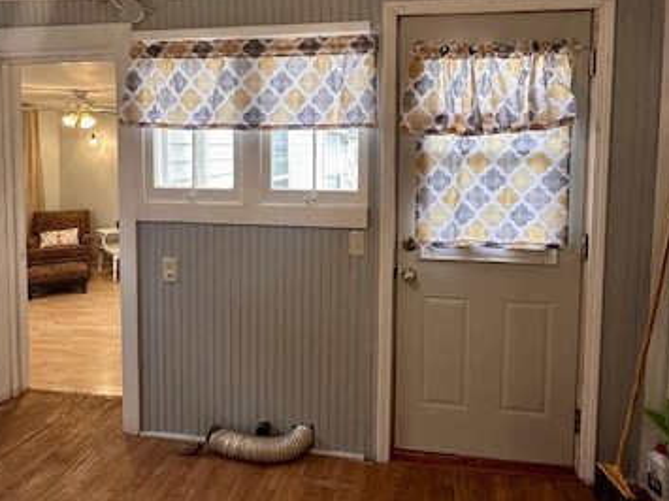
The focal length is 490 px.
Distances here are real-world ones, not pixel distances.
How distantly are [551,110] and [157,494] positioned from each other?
236cm

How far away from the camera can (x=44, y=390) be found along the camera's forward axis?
323cm

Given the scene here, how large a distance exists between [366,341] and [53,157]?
19.3 feet

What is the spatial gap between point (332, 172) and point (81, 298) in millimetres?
3999

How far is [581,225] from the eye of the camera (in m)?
2.14

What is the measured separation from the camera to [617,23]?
1879 mm

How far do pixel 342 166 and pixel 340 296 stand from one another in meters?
0.62

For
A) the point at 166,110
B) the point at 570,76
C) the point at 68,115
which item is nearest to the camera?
the point at 570,76

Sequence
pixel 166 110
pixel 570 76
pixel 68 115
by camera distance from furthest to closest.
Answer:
pixel 68 115, pixel 166 110, pixel 570 76

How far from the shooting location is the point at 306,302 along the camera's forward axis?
2.43 metres

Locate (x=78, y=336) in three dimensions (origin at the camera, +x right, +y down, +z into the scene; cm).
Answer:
(-207, 64, 418)

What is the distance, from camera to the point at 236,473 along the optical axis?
2453mm

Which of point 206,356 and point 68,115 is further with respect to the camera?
point 68,115

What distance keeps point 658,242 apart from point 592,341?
0.51 meters

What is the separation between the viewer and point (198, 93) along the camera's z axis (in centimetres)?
228

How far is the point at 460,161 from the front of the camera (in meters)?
2.15

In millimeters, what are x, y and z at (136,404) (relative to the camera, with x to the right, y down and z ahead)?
(-1022, 756, 2731)

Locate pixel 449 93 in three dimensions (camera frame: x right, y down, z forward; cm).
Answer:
(51, -71, 206)

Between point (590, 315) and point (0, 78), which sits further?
point (0, 78)

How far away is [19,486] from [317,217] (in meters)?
1.74

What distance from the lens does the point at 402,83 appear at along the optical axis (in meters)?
2.14

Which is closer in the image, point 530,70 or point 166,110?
point 530,70

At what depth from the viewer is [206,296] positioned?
254 cm
